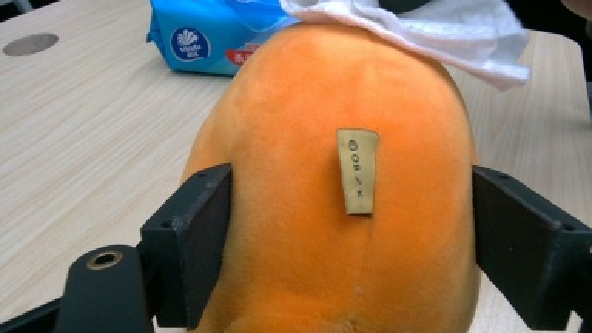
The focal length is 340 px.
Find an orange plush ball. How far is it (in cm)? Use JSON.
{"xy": [338, 279], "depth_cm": 7.1}
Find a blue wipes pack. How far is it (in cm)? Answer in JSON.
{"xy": [216, 14], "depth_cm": 26.0}
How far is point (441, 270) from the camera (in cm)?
7.4
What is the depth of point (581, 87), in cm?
28.5
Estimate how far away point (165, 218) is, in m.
0.066
